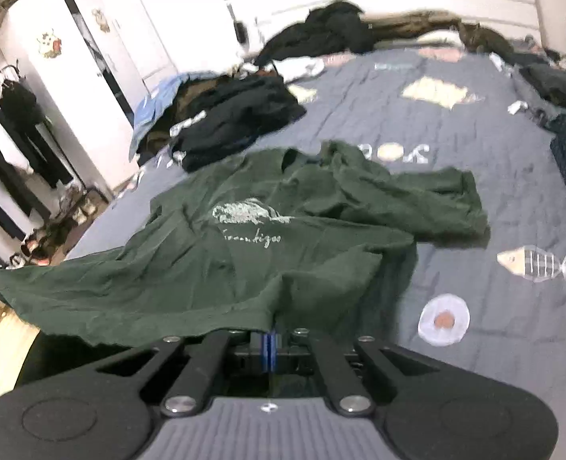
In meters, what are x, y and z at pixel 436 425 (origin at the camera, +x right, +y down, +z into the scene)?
(0.032, 0.039, 0.045)

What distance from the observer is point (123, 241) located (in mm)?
647

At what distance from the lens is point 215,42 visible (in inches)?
78.44

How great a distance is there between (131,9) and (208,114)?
6.823ft

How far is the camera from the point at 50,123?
158.2 cm

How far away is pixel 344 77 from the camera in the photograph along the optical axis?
1025 millimetres

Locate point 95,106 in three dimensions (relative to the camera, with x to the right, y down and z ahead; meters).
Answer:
(-1.266, -0.871, 1.614)

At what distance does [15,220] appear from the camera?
147.8cm

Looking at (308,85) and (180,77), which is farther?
(180,77)

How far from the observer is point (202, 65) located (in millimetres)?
2196

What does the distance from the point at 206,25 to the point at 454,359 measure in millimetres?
2533

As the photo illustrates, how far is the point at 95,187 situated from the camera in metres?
1.985

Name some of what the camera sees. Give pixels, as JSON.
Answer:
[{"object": "clothes rack", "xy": [0, 145]}]

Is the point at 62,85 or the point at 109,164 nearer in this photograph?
the point at 62,85

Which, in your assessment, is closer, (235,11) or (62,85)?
(62,85)

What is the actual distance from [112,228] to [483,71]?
137.0 centimetres

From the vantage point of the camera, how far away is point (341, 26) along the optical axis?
123.3cm

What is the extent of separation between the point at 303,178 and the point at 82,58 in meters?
1.957
